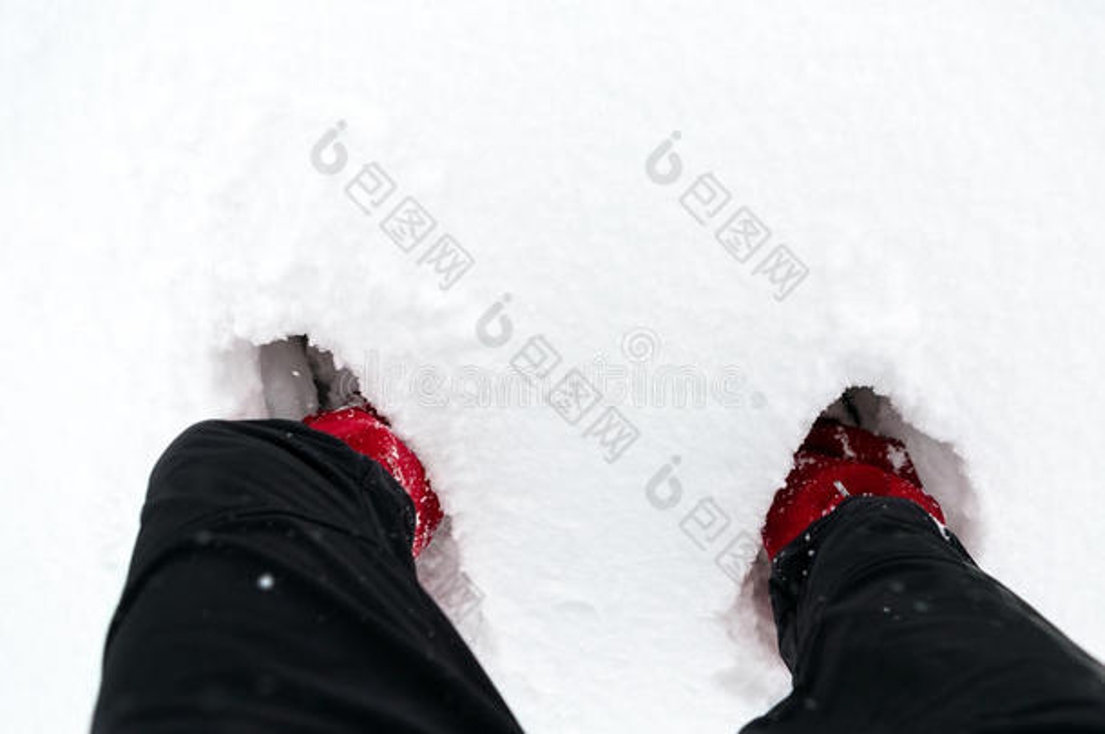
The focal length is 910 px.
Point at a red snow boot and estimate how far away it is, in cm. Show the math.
Pixel: (841, 479)
Edge pixels: (768, 511), (908, 453)
Span in pixels = √((908 - 768)² + (511 - 453)²) = 152 px
Real span ≈ 13.0 cm
Distance from the camera = focal length × real span / span in pixels = 910 × 13.0 / 152 = 77.8 cm
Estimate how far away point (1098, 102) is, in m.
0.717
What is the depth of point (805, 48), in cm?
67.8
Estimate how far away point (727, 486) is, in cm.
68.2
